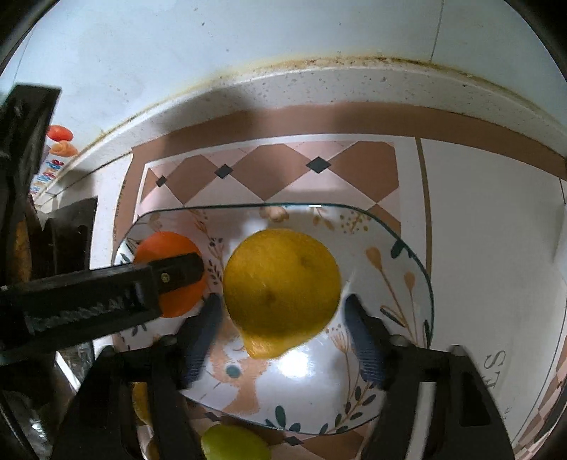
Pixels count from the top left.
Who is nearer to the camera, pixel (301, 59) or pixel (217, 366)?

The closer one is pixel (301, 59).

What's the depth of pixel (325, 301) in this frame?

About 3.6 inches.

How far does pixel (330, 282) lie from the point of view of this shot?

3.6 inches, roughly.

